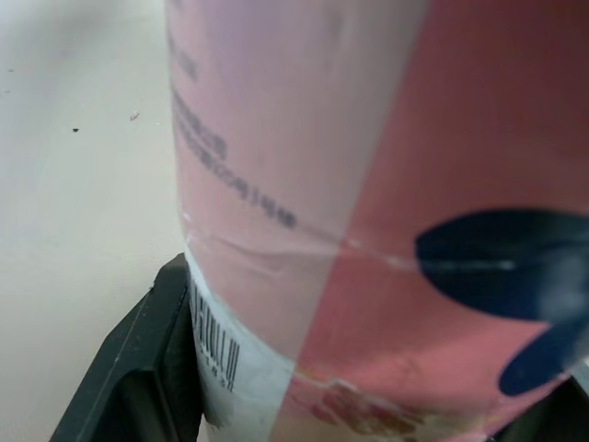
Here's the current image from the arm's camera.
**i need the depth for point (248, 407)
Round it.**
6 centimetres

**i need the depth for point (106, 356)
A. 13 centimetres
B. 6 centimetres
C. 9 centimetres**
B

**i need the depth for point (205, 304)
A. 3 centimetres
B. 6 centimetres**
B

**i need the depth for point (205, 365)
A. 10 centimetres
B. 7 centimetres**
B

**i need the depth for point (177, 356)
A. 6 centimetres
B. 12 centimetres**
A

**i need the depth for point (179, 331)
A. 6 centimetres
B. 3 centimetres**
A

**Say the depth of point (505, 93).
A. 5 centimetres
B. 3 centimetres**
A

